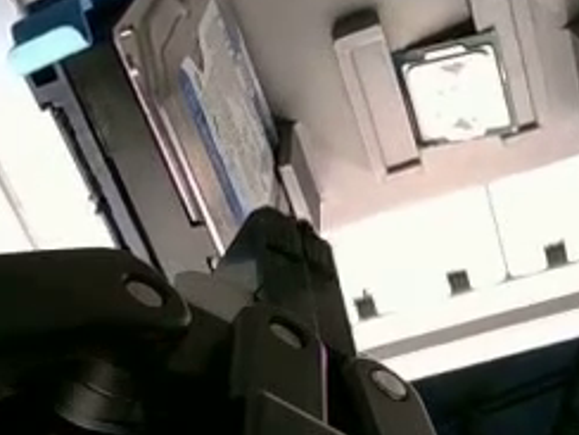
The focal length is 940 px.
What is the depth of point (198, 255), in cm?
21.7
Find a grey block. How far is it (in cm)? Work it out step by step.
Pixel: (364, 60)
Edges: (351, 19), (398, 171)
Apparent span = √((398 − 351)² + (171 − 19)²) = 159 px
Physical span ≈ 5.7 cm
Depth = focal length × physical span / apparent span = 940 × 5.7 / 159 = 33.7 cm
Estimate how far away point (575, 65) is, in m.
0.329
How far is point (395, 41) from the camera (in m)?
0.332
